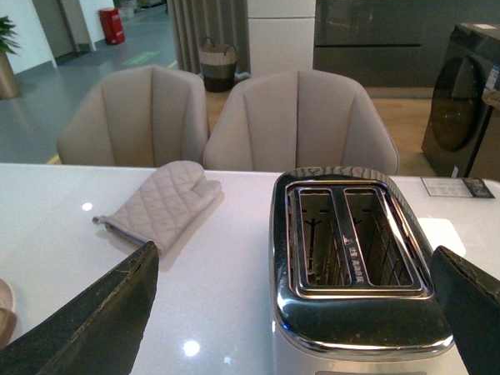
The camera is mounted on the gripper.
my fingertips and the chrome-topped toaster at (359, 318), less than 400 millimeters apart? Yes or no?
yes
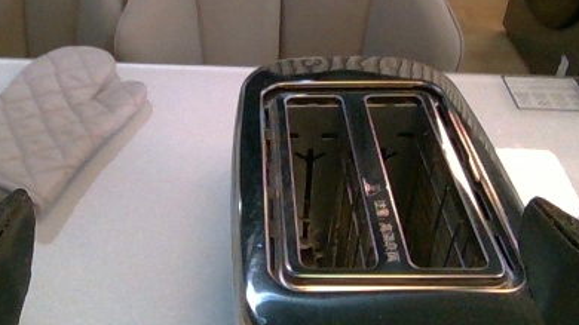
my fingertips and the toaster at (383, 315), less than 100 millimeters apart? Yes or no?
no
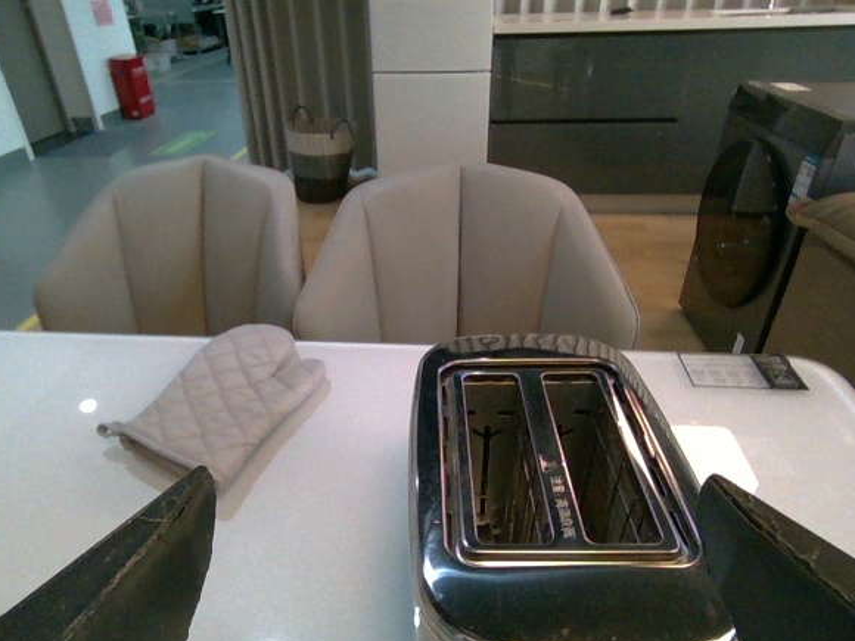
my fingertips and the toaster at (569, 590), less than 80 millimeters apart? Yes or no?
no
